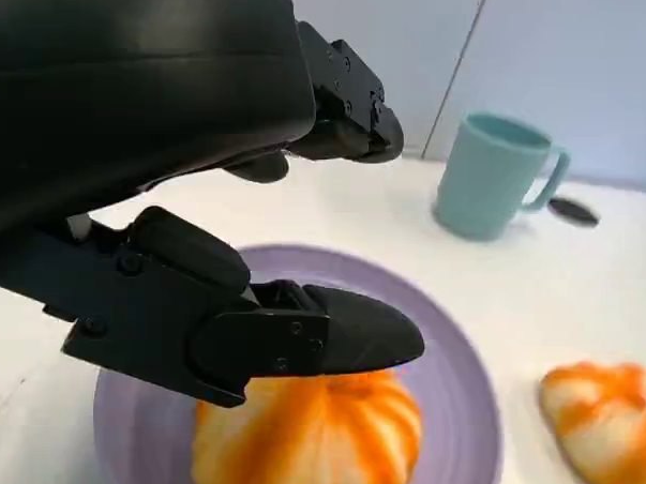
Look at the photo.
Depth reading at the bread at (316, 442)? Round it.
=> 16cm
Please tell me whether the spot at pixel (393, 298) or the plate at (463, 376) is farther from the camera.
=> the spot at pixel (393, 298)
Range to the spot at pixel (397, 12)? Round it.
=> 39cm
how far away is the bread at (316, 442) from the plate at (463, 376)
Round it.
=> 11cm
